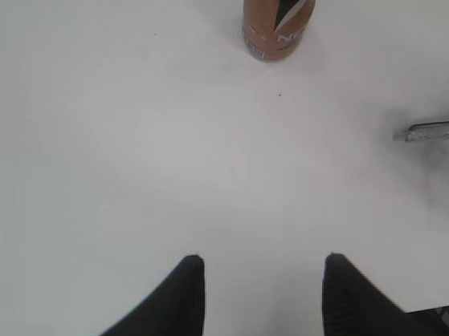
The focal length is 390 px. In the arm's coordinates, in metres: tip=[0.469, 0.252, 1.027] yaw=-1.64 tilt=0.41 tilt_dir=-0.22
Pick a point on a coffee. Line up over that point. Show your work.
Coffee: pixel (277, 33)
Where the gripper would land: (243, 221)
Gap right in the picture ~ 0.024 m
Gap up in the picture ~ 0.154 m
Picture right, in the arm's axes = (cos(yaw), sin(yaw)) = (cos(-1.64), sin(-1.64)) = (-0.069, -0.998)
Picture up, in the arm's axes = (-sin(yaw), cos(yaw)) = (0.998, -0.069)
Move = gap right * picture right + gap up * picture up = 0.024 * (-0.069, -0.998) + 0.154 * (0.998, -0.069) = (0.152, -0.035) m
New position = tip + move = (0.469, 0.252) + (0.152, -0.035) = (0.621, 0.217) m
Length of the move = sqrt(0.152**2 + (-0.035)**2) = 0.156 m
Lined up to begin with (within 0.02 m)? 0.156 >= 0.02, so no
